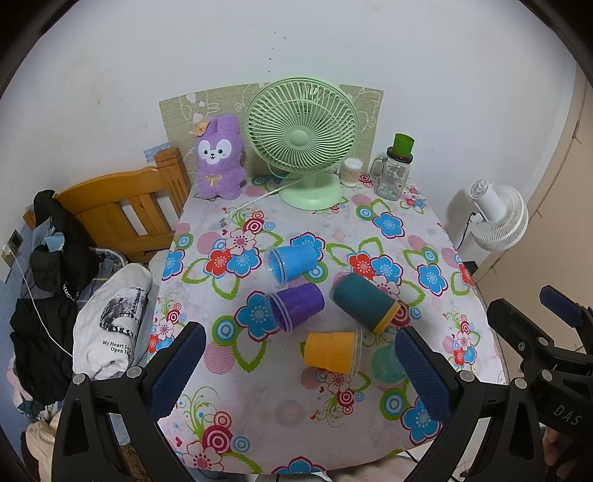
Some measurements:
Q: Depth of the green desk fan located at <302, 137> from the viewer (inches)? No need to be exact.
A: 14
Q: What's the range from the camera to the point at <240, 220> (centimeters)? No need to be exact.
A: 53
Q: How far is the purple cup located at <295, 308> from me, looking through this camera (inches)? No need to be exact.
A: 13
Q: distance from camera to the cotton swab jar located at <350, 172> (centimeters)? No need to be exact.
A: 59
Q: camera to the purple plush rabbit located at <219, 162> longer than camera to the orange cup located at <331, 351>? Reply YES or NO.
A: YES
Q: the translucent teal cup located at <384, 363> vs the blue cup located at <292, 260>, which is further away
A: blue cup
